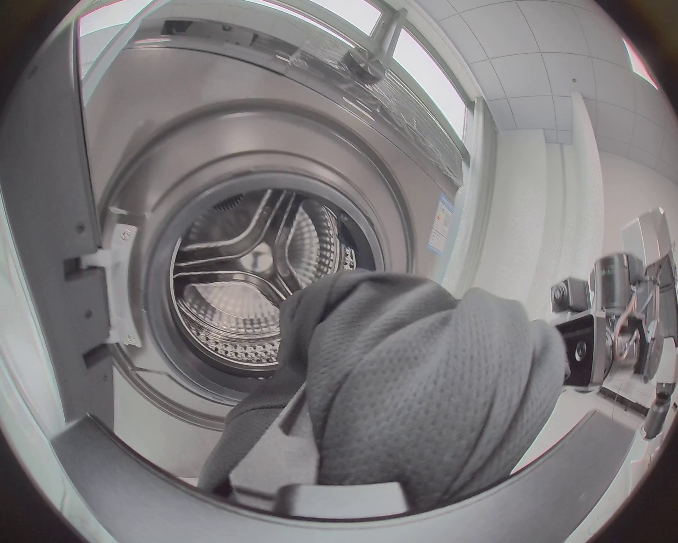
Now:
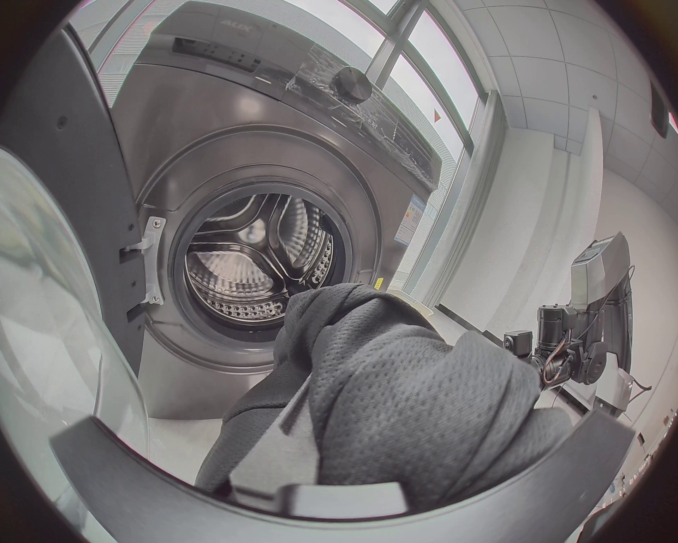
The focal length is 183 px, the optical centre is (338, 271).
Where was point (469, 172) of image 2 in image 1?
[470, 182]
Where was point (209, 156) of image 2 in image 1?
[194, 141]
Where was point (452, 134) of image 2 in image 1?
hidden
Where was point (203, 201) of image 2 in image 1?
[184, 199]
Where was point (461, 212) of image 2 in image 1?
[471, 222]
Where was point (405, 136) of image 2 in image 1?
[425, 126]
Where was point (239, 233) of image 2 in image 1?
[243, 260]
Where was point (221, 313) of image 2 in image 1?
[223, 356]
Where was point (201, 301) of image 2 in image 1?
[195, 342]
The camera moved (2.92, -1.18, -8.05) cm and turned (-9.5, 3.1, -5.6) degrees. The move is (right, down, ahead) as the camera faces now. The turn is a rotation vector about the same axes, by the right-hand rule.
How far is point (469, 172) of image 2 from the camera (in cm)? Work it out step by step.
Same point in image 1: (470, 182)
Lens distortion: too large to triangulate
Depth by eye ≈ 153.6 cm
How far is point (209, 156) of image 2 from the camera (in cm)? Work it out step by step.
Same point in image 1: (194, 141)
Lens distortion: too large to triangulate
Depth by eye ≈ 17.2 cm
